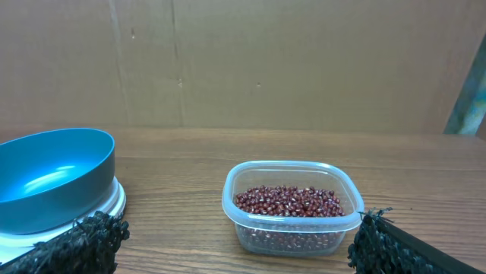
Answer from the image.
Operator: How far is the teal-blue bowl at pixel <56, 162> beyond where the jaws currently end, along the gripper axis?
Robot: 24.7 centimeters more.
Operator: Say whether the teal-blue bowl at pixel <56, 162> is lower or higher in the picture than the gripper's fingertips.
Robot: The teal-blue bowl at pixel <56, 162> is higher in the picture.
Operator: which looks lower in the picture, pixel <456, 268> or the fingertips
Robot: In the picture, pixel <456, 268> appears lower than the fingertips.
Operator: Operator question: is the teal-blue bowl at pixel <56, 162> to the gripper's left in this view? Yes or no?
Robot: yes
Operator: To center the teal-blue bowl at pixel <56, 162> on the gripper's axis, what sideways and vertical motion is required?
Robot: It's 28.2 centimeters to the left and 12.0 centimeters down.
